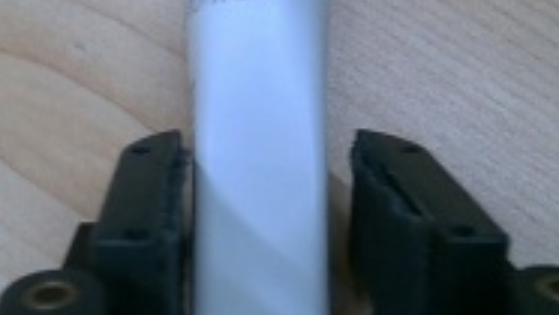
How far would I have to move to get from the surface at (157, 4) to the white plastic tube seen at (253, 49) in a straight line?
3.3 cm
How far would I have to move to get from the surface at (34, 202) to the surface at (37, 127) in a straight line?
1.3 cm
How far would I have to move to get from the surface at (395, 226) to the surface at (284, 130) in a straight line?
2.4 cm
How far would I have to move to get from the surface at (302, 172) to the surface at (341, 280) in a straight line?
1.8 cm
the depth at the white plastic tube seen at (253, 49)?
9.6 cm
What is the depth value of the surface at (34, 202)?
10.9 cm
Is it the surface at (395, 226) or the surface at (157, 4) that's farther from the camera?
The surface at (157, 4)
